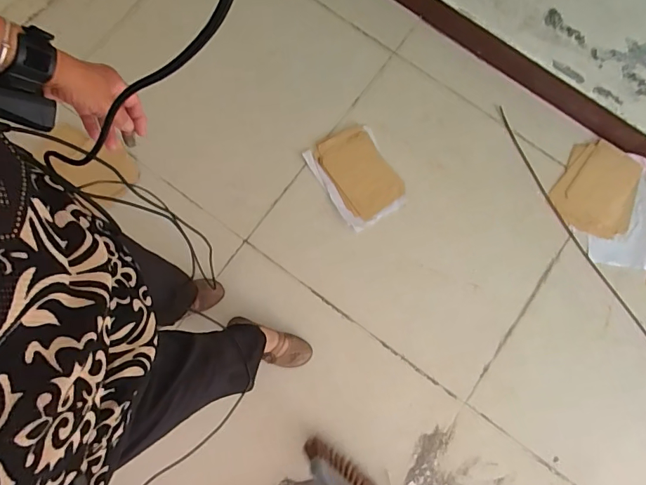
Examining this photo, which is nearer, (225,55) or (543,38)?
(543,38)

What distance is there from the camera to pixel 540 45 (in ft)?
4.401

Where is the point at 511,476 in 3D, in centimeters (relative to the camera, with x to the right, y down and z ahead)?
(54.2, 67.2, 119.1)

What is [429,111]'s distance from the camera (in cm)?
149.4

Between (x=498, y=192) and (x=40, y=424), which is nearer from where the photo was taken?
(x=40, y=424)

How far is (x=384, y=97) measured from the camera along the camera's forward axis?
4.891 ft

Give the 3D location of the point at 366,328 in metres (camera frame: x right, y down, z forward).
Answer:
(0.133, 0.263, 1.272)

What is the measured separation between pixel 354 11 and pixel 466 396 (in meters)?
1.463

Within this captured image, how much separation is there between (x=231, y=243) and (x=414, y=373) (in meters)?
0.690

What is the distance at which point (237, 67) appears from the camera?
149.0cm

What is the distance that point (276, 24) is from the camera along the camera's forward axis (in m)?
1.613

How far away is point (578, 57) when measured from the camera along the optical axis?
1279 millimetres

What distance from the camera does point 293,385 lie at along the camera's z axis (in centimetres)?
125.6

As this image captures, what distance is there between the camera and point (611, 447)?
3.962ft

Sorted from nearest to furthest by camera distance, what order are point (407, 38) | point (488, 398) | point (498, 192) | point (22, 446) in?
point (22, 446)
point (488, 398)
point (498, 192)
point (407, 38)

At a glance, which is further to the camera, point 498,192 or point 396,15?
point 396,15

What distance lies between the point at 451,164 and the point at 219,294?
2.880 ft

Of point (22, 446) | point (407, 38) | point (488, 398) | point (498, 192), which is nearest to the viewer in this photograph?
point (22, 446)

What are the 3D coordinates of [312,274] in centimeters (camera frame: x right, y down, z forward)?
(-3.2, 9.9, 129.8)

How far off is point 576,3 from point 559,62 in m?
0.219

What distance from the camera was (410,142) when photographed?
144.2 centimetres

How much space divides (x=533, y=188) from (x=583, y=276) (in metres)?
0.325

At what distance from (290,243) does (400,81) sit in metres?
0.743
